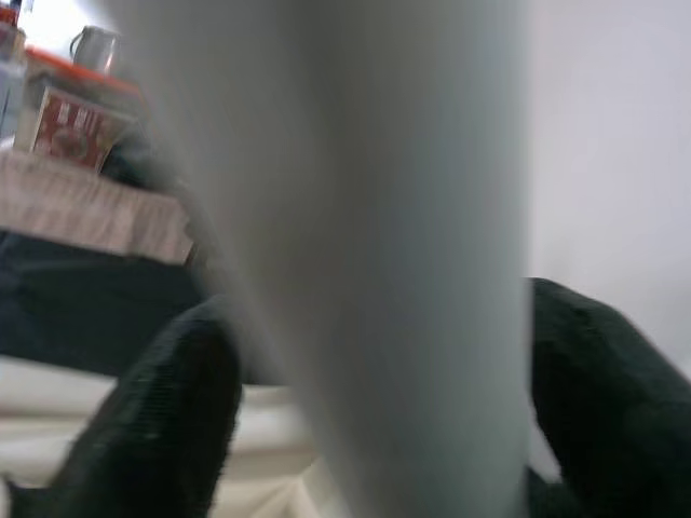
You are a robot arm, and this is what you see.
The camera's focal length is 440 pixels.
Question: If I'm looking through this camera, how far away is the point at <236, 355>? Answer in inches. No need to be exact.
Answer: 3 inches

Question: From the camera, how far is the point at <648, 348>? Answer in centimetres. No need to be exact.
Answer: 6 centimetres

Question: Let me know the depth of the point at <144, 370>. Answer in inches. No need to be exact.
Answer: 3 inches

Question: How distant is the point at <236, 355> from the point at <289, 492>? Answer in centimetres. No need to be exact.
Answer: 31 centimetres

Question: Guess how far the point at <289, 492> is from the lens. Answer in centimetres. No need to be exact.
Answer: 34 centimetres

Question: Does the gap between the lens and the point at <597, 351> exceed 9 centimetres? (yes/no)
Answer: No

